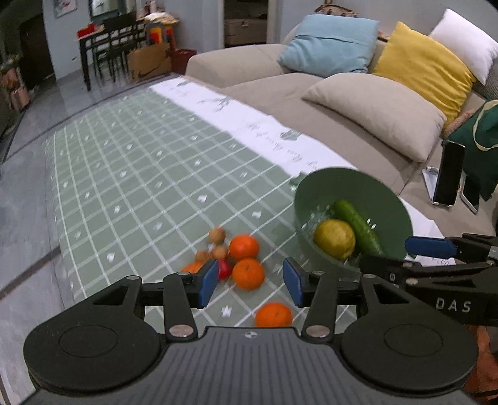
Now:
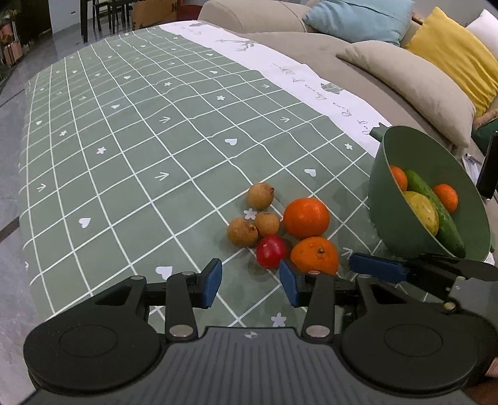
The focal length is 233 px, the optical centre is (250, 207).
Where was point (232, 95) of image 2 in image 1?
[206, 159]
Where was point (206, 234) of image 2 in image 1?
[184, 261]
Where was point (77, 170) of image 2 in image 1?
[101, 223]
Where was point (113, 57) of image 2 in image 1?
[116, 125]
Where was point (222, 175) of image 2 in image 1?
[194, 223]
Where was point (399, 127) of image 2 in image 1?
[319, 171]
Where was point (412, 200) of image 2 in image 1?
[326, 227]
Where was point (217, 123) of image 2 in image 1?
[194, 184]
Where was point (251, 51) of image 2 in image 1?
[225, 110]
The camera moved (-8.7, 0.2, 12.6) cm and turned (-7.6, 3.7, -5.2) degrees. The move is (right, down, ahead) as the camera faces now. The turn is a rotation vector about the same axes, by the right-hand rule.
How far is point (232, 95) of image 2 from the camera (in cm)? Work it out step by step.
Match in image 1: (206, 159)
Lens distortion: too large to triangulate
Depth by eye ≈ 34.8 cm
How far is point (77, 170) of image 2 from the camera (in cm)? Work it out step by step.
Match in image 1: (101, 223)
Lens distortion: too large to triangulate
Depth by eye ≈ 23.0 cm
